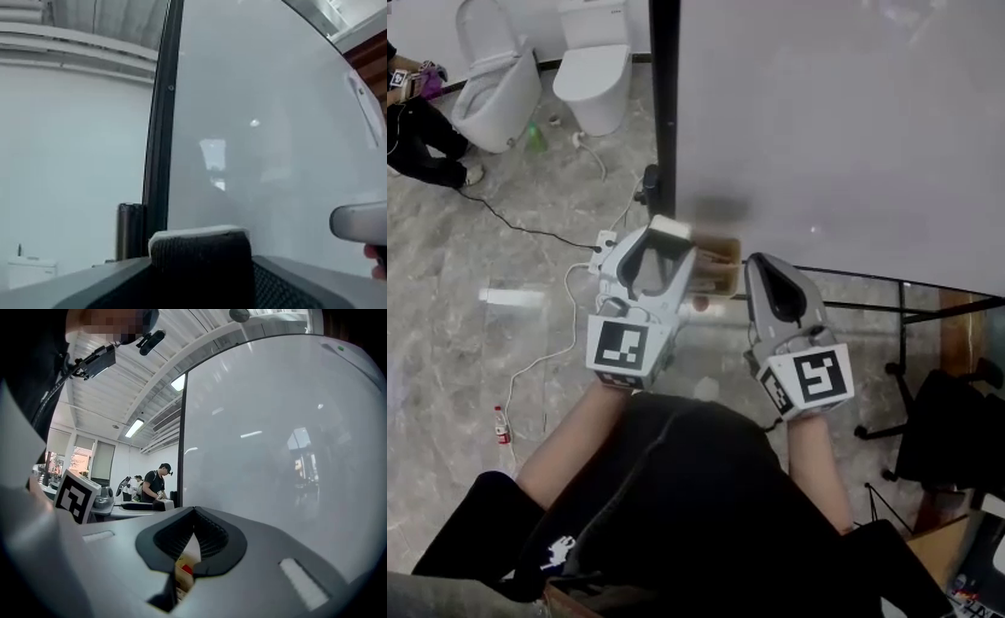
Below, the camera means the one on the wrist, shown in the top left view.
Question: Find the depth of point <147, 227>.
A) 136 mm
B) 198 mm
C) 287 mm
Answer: A

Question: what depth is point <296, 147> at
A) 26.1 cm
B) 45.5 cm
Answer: A

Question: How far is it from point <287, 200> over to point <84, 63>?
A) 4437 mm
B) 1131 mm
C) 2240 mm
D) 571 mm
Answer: C

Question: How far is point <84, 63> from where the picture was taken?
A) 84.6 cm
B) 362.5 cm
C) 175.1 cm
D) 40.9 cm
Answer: C

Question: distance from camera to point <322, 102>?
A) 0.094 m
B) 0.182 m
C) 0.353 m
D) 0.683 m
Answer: C

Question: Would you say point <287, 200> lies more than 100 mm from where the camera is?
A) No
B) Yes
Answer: B

